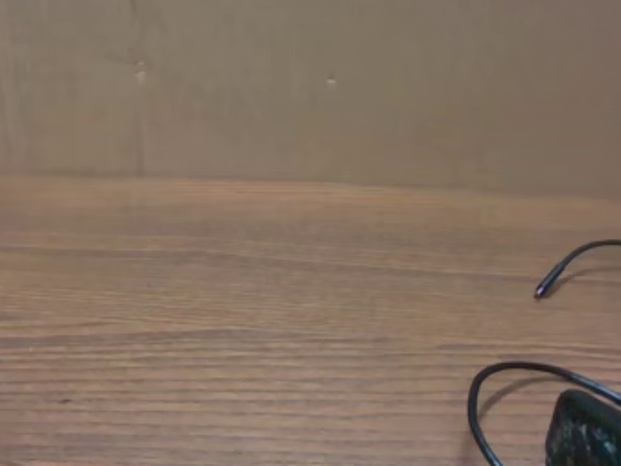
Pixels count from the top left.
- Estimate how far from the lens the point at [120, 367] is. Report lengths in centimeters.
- 37.2 cm
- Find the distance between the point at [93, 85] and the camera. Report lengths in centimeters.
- 59.1 cm
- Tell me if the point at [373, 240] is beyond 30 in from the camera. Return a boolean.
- false
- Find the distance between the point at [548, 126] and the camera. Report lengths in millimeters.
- 615 mm
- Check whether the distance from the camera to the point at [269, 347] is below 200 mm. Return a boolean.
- false
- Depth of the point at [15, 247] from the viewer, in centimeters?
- 49.1 cm
